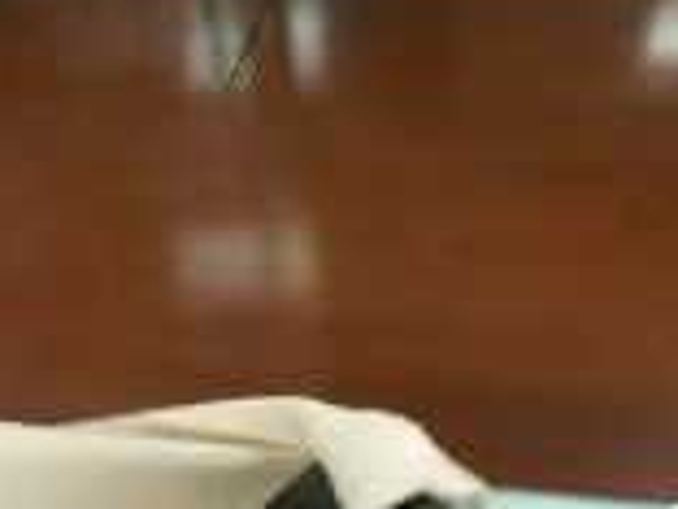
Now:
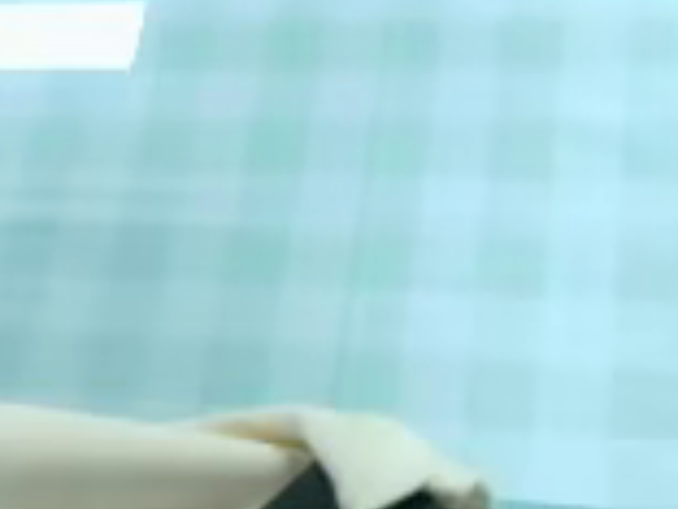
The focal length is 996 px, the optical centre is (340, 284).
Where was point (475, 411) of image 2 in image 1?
out of view
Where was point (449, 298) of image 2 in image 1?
out of view
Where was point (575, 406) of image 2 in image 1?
out of view
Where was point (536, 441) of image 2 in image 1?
out of view
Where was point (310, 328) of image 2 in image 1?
out of view
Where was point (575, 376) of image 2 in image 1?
out of view
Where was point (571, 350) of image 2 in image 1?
out of view
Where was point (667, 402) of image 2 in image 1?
out of view
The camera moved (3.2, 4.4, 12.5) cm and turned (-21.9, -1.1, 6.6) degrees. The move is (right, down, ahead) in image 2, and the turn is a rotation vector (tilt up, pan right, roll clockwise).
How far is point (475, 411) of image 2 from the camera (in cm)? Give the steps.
In image 1: out of view, so can't triangulate
Depth by eye ≈ 57.2 cm
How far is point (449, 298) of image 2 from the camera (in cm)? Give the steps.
In image 1: out of view, so can't triangulate
Depth by eye ≈ 60.2 cm
